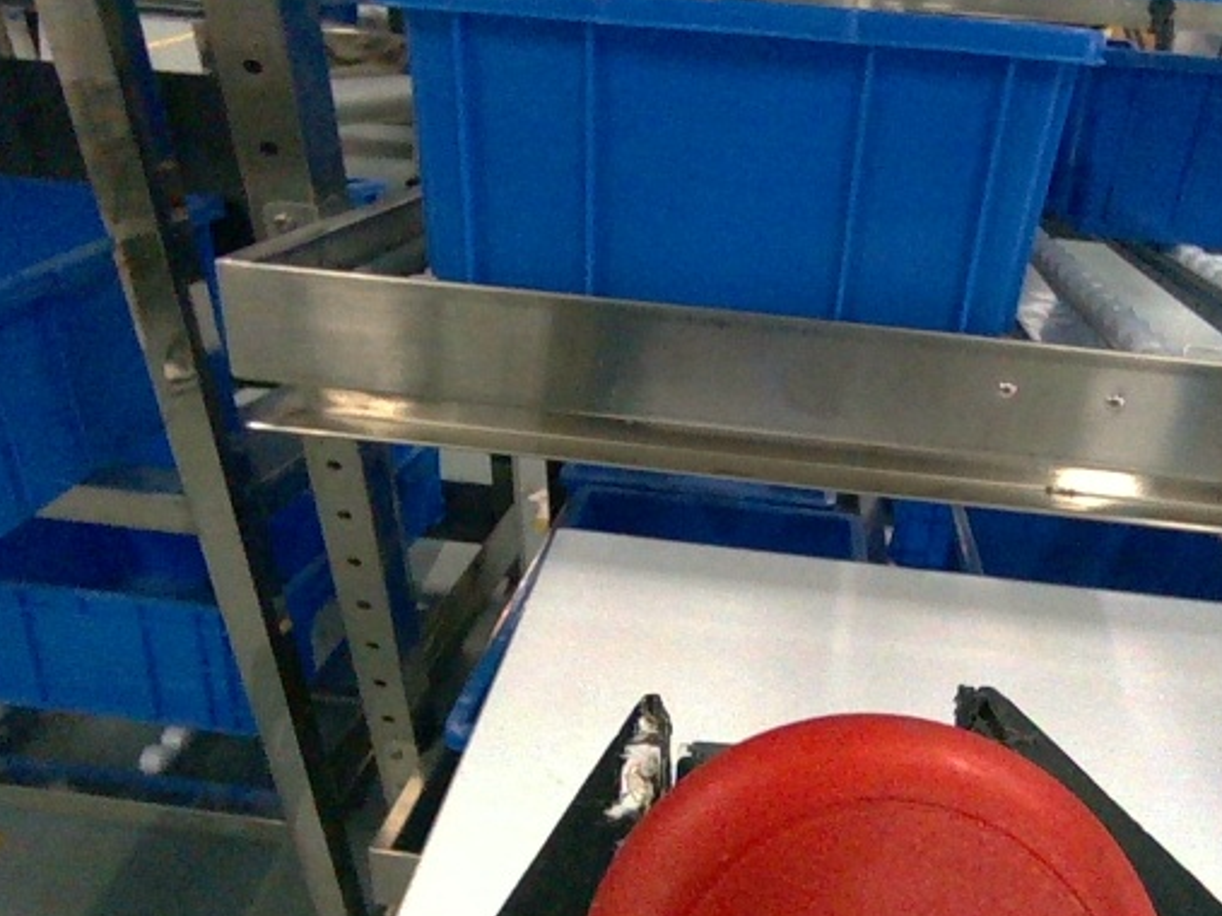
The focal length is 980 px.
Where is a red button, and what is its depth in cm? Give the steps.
Location: (878, 900)
Edge pixels: (598, 888), (1146, 888)
Apparent size = 1146 - 598 = 548 px
Real size ≈ 3.7 cm
Distance from the camera = focal length * real size / apparent size = 980 * 3.7 / 548 = 6.6 cm
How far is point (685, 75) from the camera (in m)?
0.460
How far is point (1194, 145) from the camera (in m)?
0.901
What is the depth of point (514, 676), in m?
0.533
